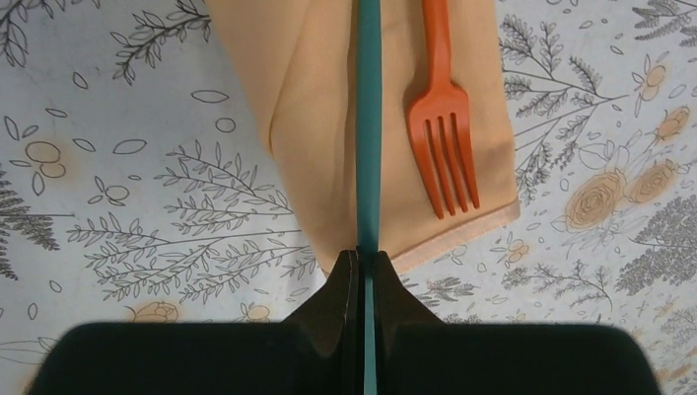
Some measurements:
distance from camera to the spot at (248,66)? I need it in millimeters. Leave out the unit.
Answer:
123
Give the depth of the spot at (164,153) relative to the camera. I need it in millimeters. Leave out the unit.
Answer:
150
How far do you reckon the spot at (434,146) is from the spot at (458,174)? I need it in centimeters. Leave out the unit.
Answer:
1.5
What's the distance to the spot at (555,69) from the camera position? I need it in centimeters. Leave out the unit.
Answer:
17.4
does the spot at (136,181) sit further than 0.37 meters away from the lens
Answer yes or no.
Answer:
no
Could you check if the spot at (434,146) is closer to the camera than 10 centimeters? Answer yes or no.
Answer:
no
